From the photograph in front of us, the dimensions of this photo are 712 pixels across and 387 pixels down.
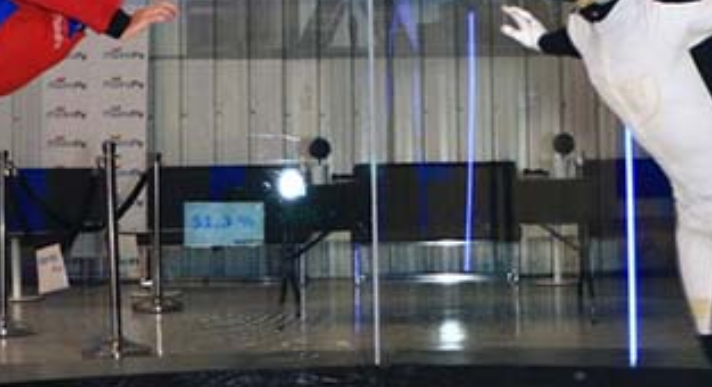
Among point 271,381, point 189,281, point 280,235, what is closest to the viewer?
point 271,381

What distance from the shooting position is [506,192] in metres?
6.55

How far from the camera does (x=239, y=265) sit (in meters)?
7.86

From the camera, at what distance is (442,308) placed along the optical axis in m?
7.00

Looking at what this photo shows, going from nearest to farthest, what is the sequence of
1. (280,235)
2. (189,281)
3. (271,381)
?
(271,381) < (280,235) < (189,281)

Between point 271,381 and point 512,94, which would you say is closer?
point 271,381

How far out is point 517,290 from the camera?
6961 mm

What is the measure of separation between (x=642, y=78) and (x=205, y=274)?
5.30 m

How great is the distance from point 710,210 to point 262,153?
5.50m

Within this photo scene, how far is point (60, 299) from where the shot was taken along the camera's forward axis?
8053mm

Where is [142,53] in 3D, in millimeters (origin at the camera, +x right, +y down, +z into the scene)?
(-1586, -1040, 8491)

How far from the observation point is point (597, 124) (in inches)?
243

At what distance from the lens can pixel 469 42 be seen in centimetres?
699

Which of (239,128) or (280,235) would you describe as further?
(239,128)

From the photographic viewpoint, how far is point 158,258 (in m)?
7.03

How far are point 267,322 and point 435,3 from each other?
2106mm

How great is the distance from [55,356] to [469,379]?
2449 millimetres

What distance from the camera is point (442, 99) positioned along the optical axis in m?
7.14

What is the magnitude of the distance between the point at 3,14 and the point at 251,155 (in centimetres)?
458

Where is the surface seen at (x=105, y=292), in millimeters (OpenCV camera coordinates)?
(-1603, 628, 7484)

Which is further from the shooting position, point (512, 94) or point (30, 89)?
point (30, 89)

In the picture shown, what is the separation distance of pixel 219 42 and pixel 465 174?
2.35 meters

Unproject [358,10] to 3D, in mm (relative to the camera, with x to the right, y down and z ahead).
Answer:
(15, -1239, 7673)
